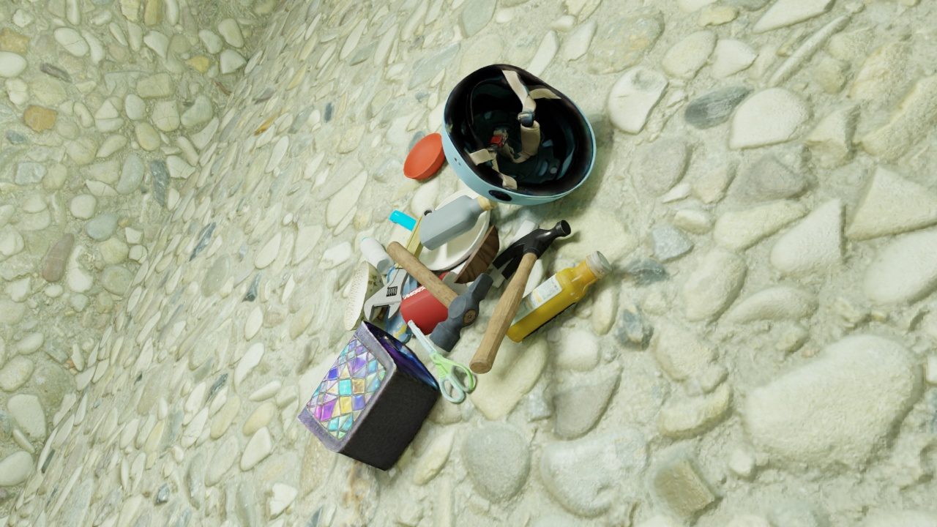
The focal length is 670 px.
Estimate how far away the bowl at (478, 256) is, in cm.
114.1
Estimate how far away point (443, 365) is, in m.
1.102
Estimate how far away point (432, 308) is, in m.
1.154
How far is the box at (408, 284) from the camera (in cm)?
131.1
